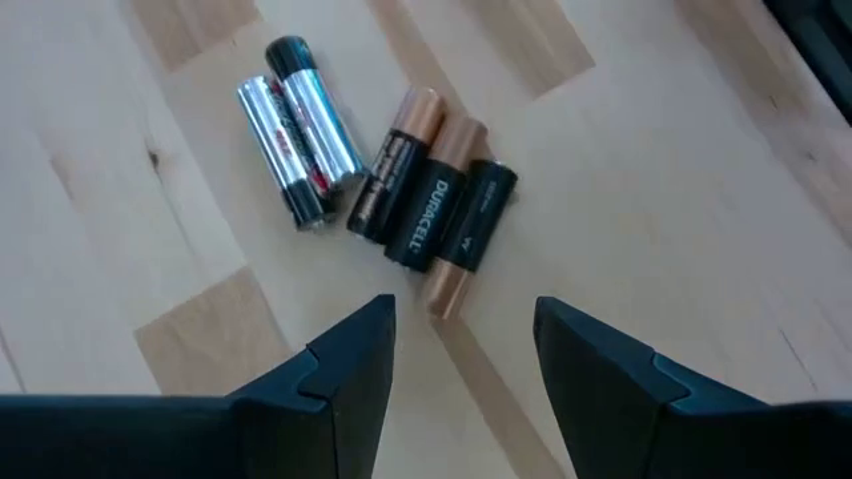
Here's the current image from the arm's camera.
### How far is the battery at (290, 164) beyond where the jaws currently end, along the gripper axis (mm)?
About 32 millimetres, forward only.

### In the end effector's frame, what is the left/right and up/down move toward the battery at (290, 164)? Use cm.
It's 5.2 centimetres to the left and 3.4 centimetres up.

